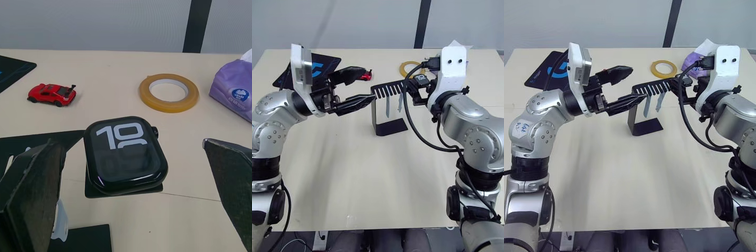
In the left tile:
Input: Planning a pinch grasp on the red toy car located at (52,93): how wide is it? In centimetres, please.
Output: Around 3.9 cm
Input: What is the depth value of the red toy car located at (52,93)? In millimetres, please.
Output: Around 404 mm
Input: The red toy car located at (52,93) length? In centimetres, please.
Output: Around 9.7 cm
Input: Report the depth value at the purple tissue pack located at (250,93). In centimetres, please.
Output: Around 33.0 cm
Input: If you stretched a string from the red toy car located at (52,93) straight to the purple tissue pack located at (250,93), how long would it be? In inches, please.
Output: Around 13.7 in
